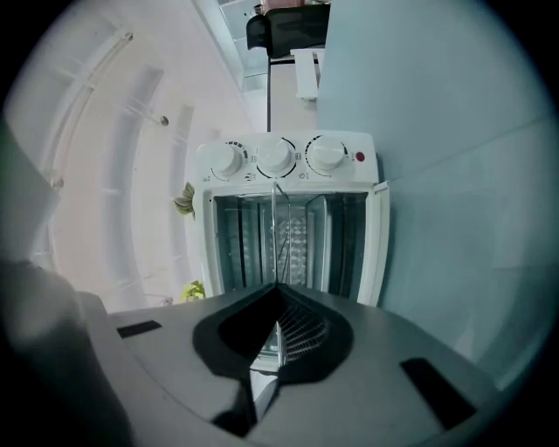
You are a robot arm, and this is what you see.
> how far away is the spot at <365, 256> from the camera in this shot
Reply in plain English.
Roughly 0.161 m.
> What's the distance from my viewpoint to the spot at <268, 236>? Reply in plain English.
0.419 m from the camera.
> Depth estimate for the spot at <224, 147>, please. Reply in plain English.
Depth: 0.147 m.
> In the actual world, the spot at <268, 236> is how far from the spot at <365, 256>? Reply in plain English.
Best guess: 0.301 m.
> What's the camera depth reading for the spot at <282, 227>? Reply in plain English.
Somewhere near 0.407 m.
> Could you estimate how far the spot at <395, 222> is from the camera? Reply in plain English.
Roughly 0.142 m.
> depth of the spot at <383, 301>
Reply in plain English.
The spot at <383, 301> sits about 0.146 m away.
